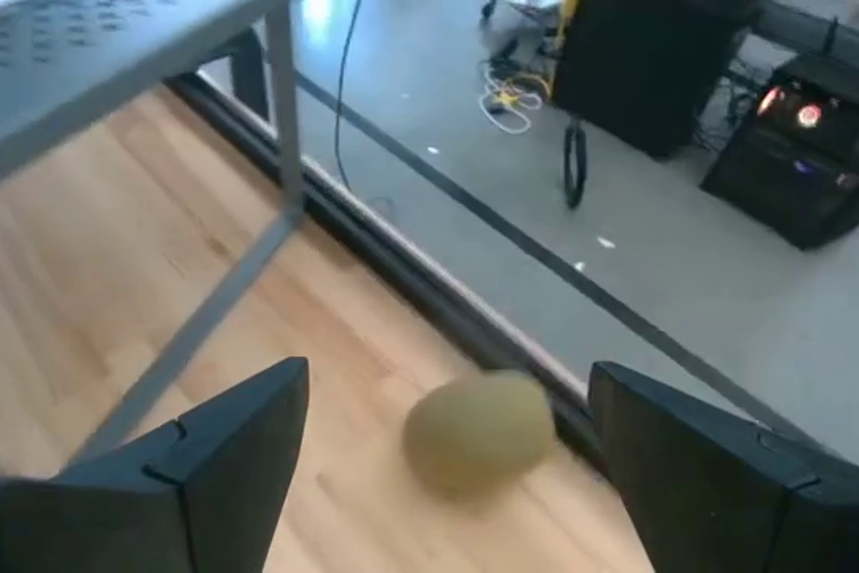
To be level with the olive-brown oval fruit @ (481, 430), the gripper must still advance 3.8 in.
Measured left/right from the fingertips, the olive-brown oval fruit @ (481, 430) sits 0.8 in to the right.
